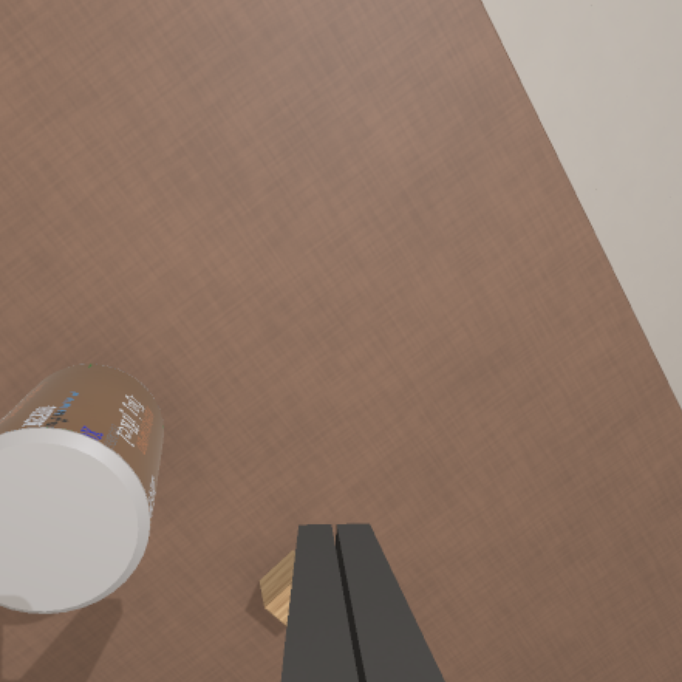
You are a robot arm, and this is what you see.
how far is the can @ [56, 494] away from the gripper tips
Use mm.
About 122 mm.

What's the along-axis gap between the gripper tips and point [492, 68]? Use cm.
23 cm ahead.

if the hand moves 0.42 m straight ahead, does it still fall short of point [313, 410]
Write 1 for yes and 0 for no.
0

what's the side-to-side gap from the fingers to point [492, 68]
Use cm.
10 cm to the right, more or less.

